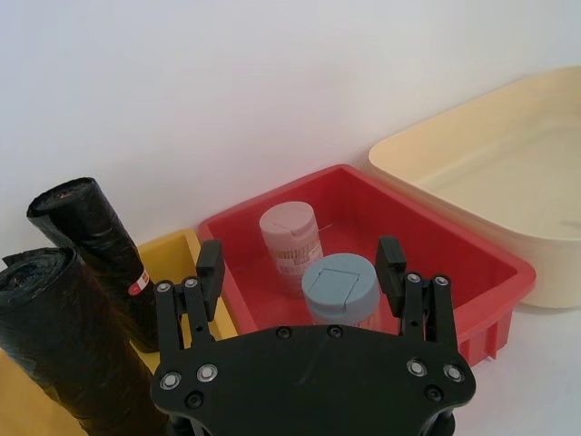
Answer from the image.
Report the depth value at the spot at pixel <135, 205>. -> about 33.4 cm
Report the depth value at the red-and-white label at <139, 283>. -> about 28.3 cm
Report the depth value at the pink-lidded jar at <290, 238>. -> about 31.0 cm
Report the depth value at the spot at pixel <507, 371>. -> about 25.5 cm
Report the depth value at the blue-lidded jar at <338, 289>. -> about 23.2 cm
